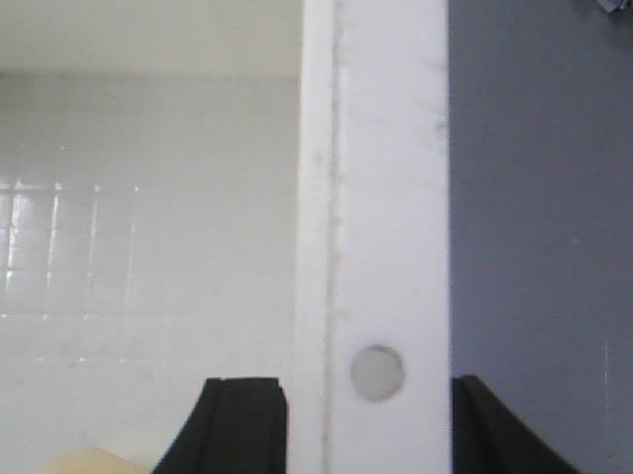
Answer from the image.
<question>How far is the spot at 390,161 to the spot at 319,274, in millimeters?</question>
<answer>Roughly 18 mm.</answer>
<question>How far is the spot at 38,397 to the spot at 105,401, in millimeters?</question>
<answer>Roughly 32 mm.</answer>
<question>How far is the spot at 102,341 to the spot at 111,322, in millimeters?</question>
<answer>Roughly 9 mm.</answer>
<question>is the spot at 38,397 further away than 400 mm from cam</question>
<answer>No.</answer>
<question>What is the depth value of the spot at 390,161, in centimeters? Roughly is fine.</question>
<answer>9 cm, roughly.</answer>
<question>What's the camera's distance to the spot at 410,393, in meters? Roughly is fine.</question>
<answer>The camera is 0.08 m from the spot at 410,393.</answer>
